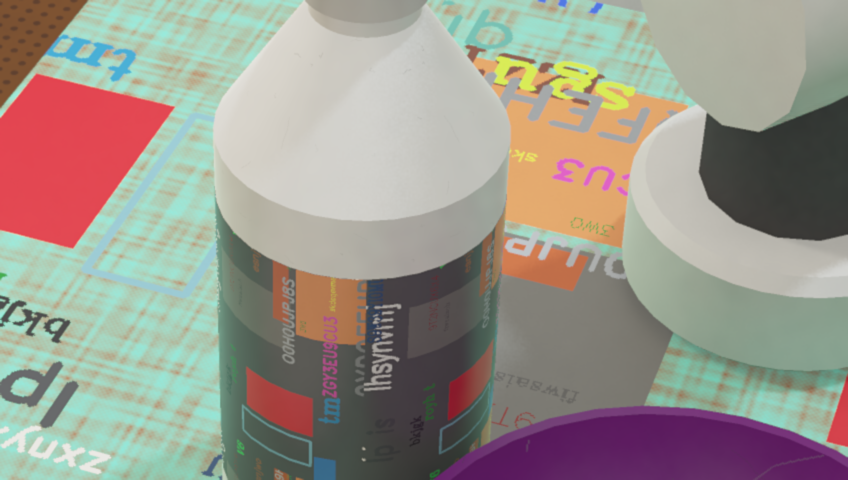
range to the point at 294,373: 58.1 cm
Euclidean the point at 563,96–the point at 294,373: 23.5 cm
the point at 419,452 observed depth: 59.9 cm
the point at 182,171 z-depth: 75.4 cm
camera range to the point at 197,337: 69.5 cm
measured depth of the point at 574,116: 78.2 cm
